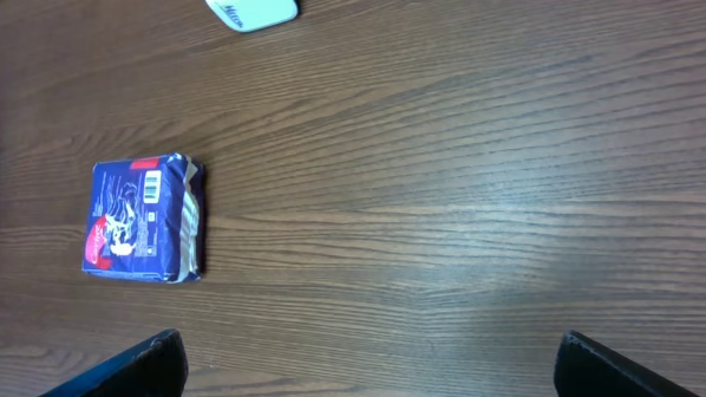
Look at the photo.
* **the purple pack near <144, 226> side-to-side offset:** left: 230 mm
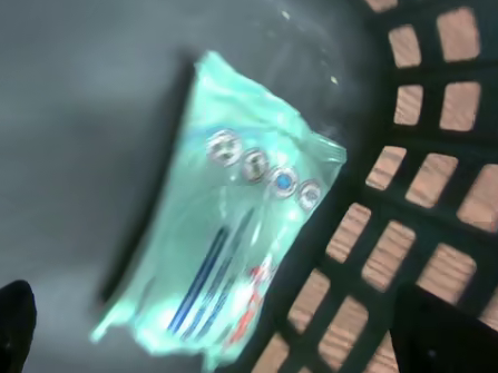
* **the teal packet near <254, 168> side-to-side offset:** right: 20 mm
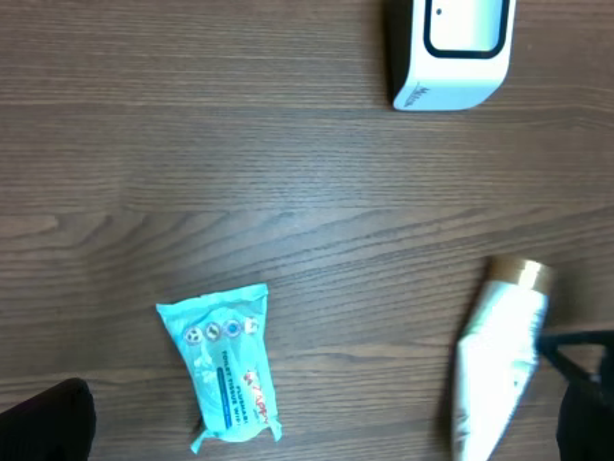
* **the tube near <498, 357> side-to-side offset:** right: 158 mm
